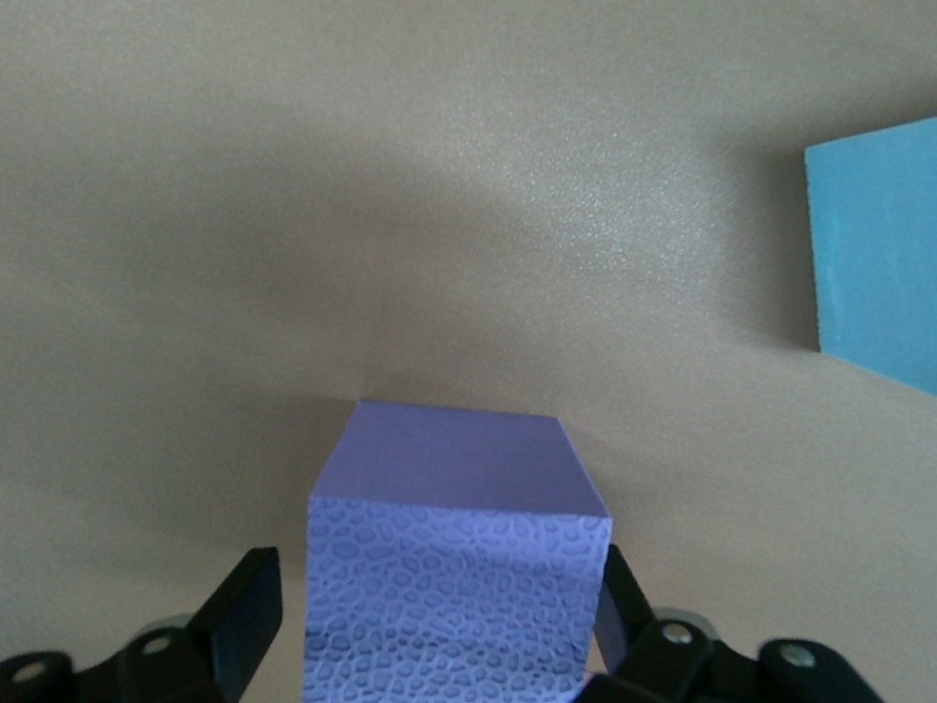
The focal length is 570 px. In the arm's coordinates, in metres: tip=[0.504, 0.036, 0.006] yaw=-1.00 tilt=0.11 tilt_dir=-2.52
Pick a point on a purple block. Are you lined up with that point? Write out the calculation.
Purple block: pixel (456, 570)
Where the gripper would land: (434, 560)
Gap right in the image ≈ 0.007 m
Gap up in the image ≈ 0.028 m
Image right, in the arm's axes = (cos(yaw), sin(yaw)) = (cos(-1.00), sin(-1.00)) = (0.540, -0.841)
Image up, in the arm's axes = (-sin(yaw), cos(yaw)) = (0.841, 0.540)
Move = gap right · image right + gap up · image up = 0.007 · (0.540, -0.841) + 0.028 · (0.841, 0.540) = (0.027, 0.009) m
Target = tip + move = (0.504, 0.036) + (0.027, 0.009) = (0.531, 0.045) m
Distance to move = √(0.027² + 0.009²) = 0.028 m
Lined up (within 0.02 m)? 0.028 ≥ 0.02, so no
